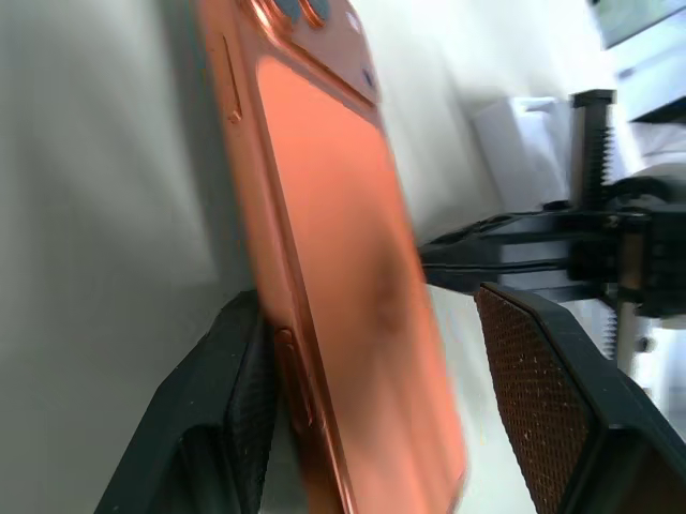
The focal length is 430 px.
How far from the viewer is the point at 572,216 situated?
0.467ft

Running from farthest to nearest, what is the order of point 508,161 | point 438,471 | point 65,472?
point 508,161 > point 438,471 > point 65,472

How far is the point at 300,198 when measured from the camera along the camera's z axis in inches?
3.55

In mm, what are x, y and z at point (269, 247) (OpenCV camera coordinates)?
(-14, -3, 82)

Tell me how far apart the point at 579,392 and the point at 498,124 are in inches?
6.75

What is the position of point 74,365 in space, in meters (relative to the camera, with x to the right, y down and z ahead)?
(-0.043, 0.017, 0.068)

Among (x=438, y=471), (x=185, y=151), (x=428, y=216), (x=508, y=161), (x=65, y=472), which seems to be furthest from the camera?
(x=508, y=161)

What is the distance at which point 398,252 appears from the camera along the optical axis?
134 mm

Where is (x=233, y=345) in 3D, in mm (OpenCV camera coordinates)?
(-19, 15, 74)

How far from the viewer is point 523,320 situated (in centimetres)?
7.7

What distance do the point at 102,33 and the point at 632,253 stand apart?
156 millimetres

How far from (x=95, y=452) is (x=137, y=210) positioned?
42 mm

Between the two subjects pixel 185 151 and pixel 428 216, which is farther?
pixel 428 216

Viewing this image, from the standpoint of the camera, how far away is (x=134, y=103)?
8.3 centimetres

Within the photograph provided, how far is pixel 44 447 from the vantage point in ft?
0.206

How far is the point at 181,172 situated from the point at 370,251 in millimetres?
53

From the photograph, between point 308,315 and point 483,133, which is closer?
point 308,315

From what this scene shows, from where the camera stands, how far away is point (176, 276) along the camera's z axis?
0.079m

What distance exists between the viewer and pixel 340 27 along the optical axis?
0.133m

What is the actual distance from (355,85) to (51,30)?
0.273 feet

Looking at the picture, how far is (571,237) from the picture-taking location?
141mm

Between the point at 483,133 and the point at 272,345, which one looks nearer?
the point at 272,345

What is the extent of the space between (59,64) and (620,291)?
0.543ft
